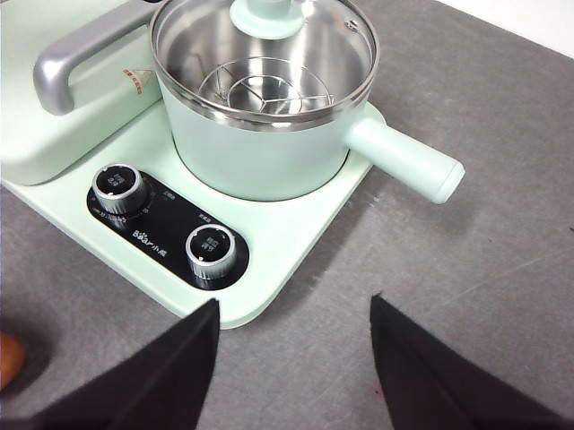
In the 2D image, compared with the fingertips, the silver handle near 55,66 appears higher.
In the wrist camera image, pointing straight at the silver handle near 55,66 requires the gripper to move up.
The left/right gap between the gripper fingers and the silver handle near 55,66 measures 16.4 cm left.
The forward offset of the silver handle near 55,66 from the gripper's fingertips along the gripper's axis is 19.2 cm.
